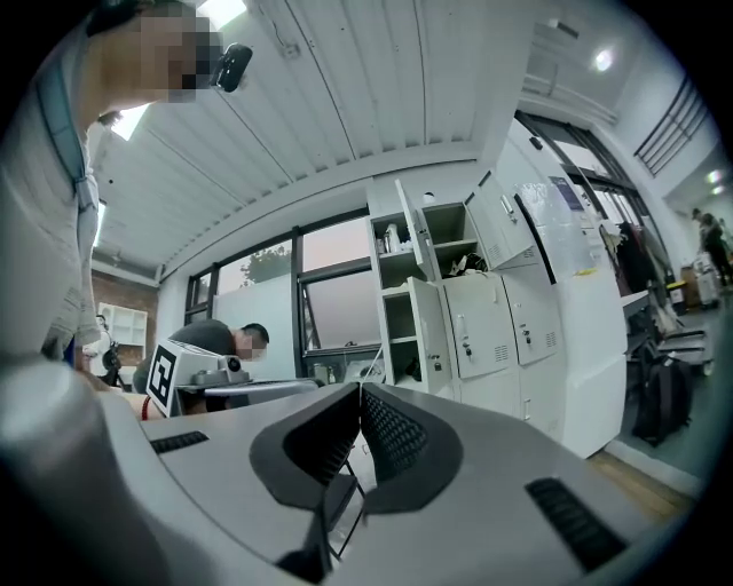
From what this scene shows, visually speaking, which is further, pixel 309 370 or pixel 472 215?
pixel 309 370

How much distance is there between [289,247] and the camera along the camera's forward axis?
6.925 feet

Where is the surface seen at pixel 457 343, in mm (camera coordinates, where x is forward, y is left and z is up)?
(677, -415, -195)

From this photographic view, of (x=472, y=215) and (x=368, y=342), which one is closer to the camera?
(x=472, y=215)

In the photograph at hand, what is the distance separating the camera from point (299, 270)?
1867mm

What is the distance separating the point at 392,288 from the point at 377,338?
89.4cm

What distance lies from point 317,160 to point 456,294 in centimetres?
180.0

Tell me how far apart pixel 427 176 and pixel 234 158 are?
1.910m

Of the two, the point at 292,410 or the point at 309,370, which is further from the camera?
the point at 309,370

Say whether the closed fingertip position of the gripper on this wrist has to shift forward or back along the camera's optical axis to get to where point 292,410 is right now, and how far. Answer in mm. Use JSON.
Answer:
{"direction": "back", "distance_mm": 38}

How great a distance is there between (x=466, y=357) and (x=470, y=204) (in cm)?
77.7

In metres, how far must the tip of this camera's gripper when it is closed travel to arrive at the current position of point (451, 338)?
0.723

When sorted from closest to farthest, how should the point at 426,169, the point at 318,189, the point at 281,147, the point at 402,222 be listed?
the point at 402,222
the point at 281,147
the point at 426,169
the point at 318,189

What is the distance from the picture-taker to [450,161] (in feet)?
4.522

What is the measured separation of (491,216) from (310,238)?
73.95 inches

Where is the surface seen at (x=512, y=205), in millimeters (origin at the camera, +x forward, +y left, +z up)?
(520, -616, 381)

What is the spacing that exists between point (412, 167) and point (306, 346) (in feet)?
6.975

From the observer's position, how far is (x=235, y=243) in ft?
6.863

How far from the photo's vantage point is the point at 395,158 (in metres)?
1.425

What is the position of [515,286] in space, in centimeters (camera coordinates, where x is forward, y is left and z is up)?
(65.0, -72.4, 5.6)

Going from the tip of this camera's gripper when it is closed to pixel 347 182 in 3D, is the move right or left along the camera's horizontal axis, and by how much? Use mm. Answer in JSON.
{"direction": "left", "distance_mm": 132}

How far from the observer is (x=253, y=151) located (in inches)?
46.69

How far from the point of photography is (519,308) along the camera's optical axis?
627 millimetres

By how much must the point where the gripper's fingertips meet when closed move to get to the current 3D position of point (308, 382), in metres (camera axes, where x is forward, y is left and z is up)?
(0.024, 0.036, -0.016)

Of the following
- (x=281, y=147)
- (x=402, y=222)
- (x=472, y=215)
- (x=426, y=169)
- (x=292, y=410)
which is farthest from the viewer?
(x=426, y=169)

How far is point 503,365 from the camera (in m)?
0.604

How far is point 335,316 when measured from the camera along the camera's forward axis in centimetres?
174.0
